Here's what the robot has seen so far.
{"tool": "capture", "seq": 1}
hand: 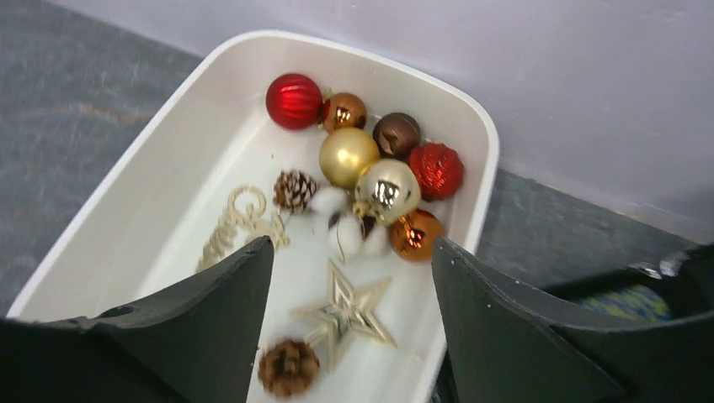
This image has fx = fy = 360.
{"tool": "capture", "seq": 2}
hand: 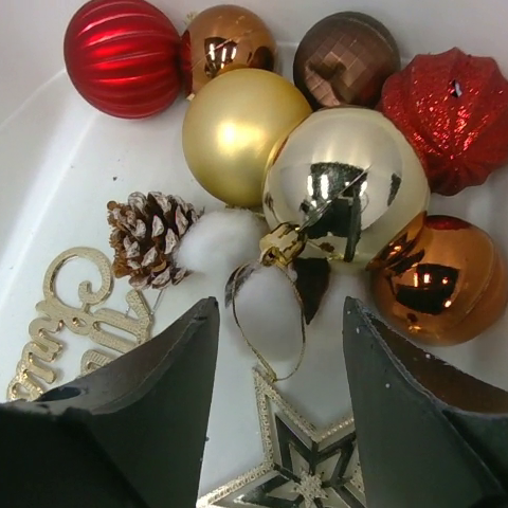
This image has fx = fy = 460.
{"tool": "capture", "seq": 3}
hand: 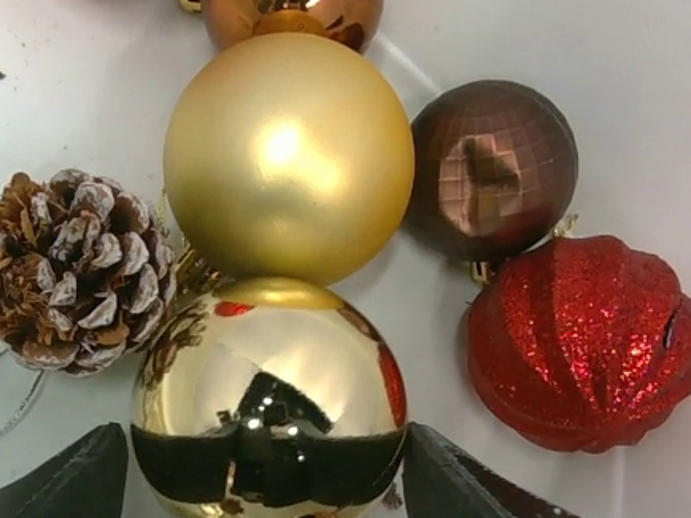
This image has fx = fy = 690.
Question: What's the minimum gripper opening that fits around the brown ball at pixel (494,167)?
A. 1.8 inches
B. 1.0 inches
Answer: A

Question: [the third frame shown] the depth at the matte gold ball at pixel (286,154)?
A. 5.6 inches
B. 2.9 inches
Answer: A

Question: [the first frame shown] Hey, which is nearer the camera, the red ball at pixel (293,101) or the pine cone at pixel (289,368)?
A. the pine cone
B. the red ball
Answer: A

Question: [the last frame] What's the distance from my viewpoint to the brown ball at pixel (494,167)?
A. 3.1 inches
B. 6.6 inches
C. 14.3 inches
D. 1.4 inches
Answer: B

